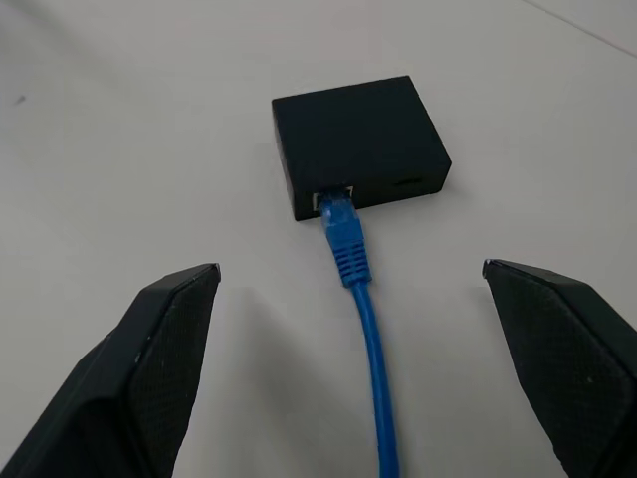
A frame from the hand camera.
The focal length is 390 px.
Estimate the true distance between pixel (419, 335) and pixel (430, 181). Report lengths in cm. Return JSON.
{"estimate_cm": 5.1}
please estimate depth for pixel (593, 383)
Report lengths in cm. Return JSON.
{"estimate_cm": 6.2}
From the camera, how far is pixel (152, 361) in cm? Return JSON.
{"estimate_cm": 6.2}
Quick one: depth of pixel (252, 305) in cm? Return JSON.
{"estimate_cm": 11.8}
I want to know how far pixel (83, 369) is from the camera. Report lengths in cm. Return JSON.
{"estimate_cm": 6.0}
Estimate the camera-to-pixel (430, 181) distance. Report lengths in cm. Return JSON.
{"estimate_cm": 13.0}
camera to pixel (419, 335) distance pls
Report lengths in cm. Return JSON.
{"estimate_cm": 11.1}
